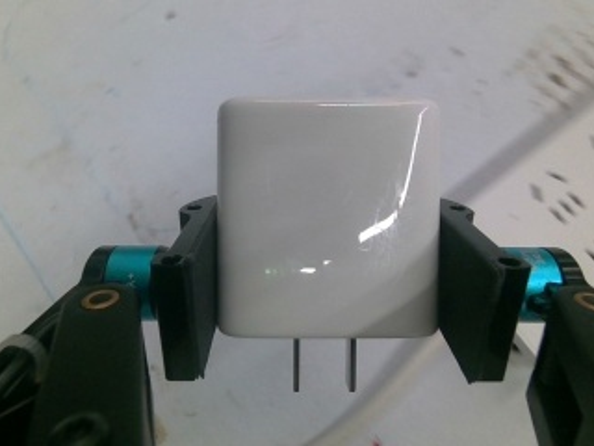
If the camera had to face the white power strip squarely, which way would it rotate, right or left? -> right
In a depth map from this camera where larger values mean farther, would the white charger block located at (x=327, y=171) have a larger value than the white power strip? -> no
If a box is put right beside the white power strip on its right-hand side in the picture, is it horizontally closer to the white charger block located at (x=327, y=171) than the white power strip is? -> no
If a second camera were placed far out along the first camera's view direction, facing back at it, which object would it see as more distant, the white power strip or the white charger block located at (x=327, y=171)? -> the white charger block
